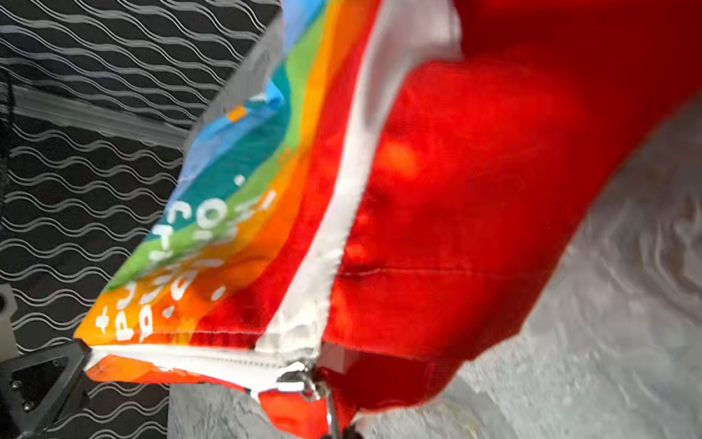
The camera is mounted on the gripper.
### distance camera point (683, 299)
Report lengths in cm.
14 centimetres

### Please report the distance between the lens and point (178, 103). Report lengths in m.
0.74 metres

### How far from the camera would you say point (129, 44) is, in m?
0.58 metres

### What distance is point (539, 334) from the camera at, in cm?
18 centimetres

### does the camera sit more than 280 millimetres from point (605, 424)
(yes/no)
no

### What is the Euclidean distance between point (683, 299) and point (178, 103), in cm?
79 centimetres

